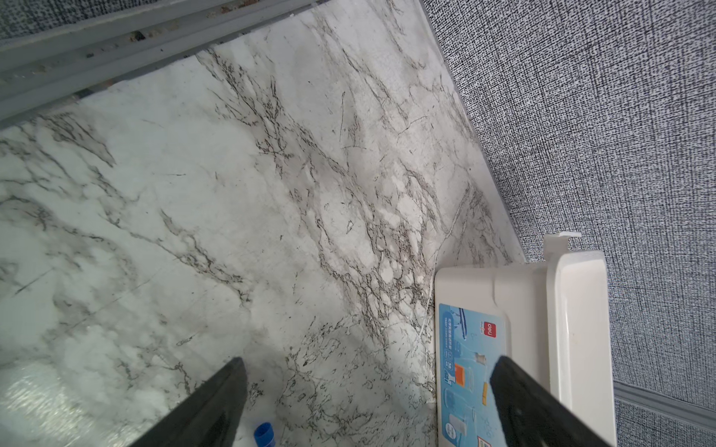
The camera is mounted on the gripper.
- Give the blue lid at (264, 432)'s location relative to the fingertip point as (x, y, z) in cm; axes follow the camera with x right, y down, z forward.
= (-9.6, 12.6, 13.8)
